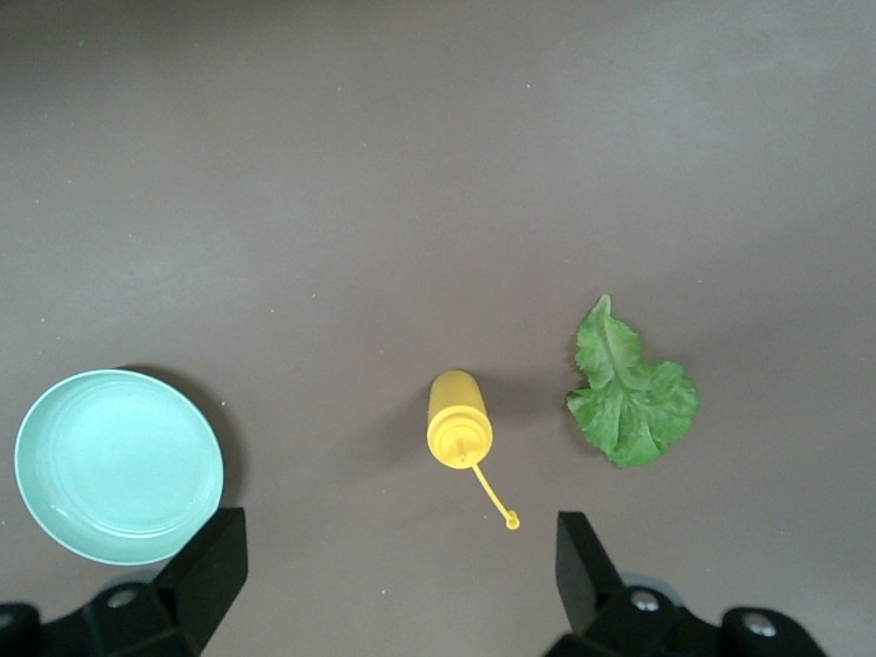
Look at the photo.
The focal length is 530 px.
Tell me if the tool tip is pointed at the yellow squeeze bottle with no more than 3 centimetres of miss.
no

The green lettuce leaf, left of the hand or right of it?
right

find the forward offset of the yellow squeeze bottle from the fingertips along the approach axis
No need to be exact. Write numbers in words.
twenty-one centimetres

